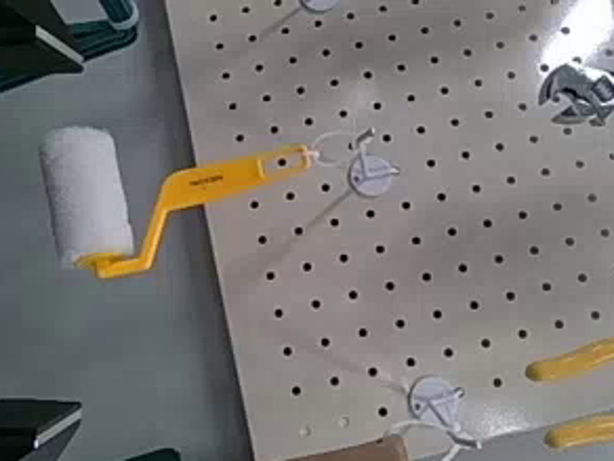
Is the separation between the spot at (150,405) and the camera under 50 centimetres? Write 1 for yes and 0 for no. 1
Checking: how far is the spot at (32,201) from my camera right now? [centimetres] 40.1
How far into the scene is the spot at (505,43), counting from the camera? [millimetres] 386
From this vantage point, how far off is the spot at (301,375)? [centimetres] 33.4
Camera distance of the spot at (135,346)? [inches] 14.7
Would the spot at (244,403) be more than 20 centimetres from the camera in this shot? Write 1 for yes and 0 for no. 1
